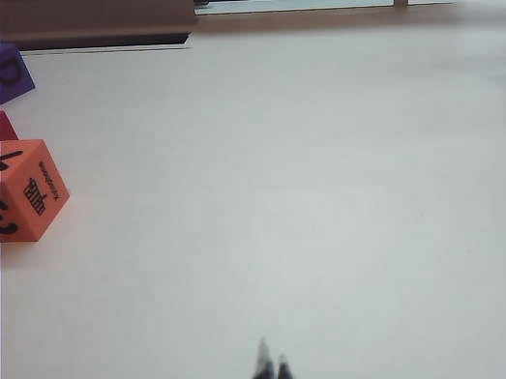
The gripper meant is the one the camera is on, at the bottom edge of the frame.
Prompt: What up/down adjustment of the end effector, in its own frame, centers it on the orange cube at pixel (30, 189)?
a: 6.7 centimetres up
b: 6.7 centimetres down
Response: b: 6.7 centimetres down

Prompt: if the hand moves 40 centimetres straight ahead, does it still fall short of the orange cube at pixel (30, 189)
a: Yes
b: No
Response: b: No

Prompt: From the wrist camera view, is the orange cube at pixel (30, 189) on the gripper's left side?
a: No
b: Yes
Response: b: Yes

